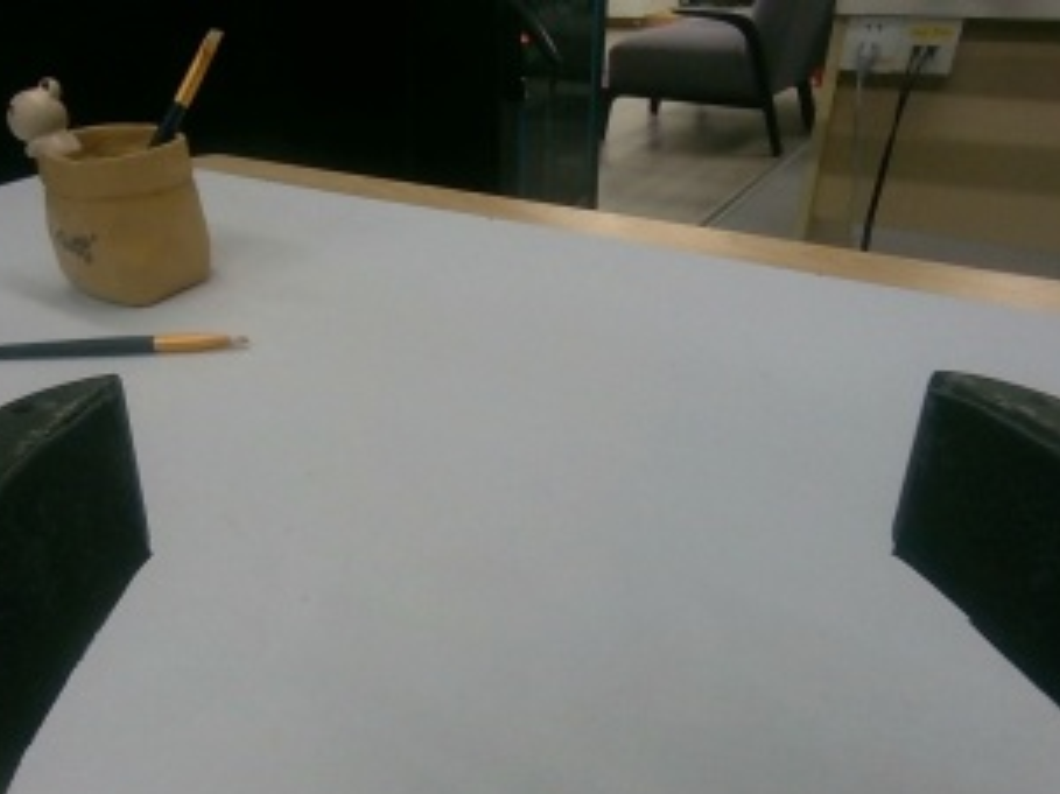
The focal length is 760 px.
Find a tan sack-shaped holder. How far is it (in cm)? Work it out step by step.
Position in the image: (127, 215)
Edges: (47, 229), (198, 199)
Apparent size = sqrt((198 - 47)^2 + (229 - 199)^2) = 154 px
True size: about 7.8 cm
Distance from the camera = focal length * true size / apparent size = 760 * 7.8 / 154 = 38.5 cm
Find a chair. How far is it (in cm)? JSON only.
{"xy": [729, 61], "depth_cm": 300.8}
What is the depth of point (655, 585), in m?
0.216
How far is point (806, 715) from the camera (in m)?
0.179
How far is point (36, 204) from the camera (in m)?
0.567
